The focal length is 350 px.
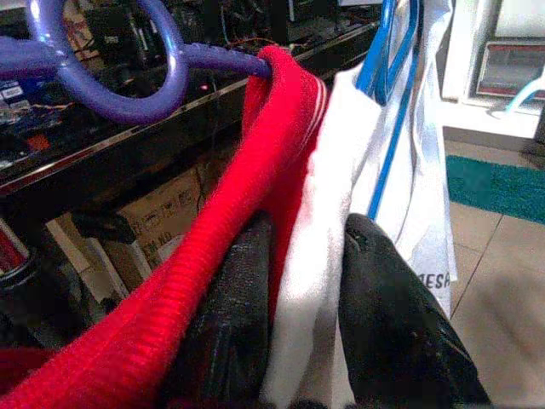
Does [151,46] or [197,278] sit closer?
[197,278]

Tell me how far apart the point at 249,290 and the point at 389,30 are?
108 mm

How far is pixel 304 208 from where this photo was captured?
0.084m

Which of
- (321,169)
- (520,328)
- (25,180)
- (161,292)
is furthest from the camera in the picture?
(520,328)

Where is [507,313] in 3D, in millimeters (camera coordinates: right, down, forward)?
(611, 286, 896)

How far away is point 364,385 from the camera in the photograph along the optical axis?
0.223ft

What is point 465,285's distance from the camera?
37.99 inches

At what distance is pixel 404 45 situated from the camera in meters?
0.163

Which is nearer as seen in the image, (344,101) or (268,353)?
(268,353)

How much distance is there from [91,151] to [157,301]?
0.432m

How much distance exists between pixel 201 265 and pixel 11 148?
1.584 feet

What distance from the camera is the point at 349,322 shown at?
7.3 cm

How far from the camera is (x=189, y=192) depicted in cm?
92.0

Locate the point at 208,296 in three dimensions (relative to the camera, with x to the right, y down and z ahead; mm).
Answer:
(-12, 17, 64)

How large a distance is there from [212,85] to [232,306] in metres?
0.558

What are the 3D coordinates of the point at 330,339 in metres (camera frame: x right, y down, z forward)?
(0.013, 0.031, 0.078)

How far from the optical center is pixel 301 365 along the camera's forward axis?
0.075 m

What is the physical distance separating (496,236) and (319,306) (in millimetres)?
1233

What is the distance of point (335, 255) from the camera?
7.7 centimetres

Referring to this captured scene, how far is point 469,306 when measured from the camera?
3.005 feet

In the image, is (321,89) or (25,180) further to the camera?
(25,180)

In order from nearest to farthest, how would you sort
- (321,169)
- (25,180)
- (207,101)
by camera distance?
(321,169)
(25,180)
(207,101)

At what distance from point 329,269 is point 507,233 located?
1.253 meters
